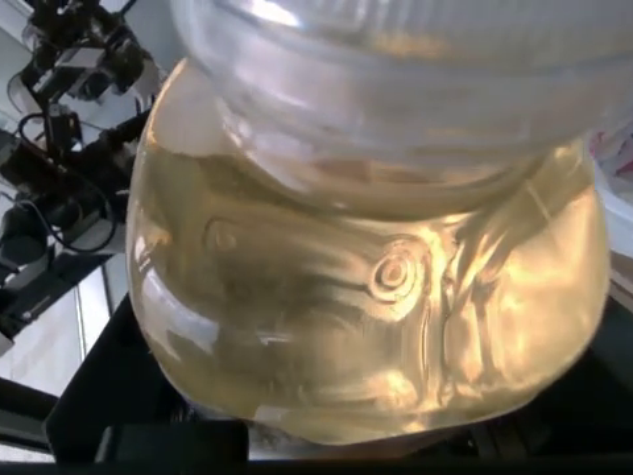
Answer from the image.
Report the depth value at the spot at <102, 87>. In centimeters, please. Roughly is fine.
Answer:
130 cm
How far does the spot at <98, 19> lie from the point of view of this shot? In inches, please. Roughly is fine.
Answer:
52 in
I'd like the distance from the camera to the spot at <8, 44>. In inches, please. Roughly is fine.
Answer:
89 in
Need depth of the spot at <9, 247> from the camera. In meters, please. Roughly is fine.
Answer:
0.50 m
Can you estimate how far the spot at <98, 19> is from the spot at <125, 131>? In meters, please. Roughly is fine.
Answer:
1.07 m
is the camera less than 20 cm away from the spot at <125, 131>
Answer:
Nope
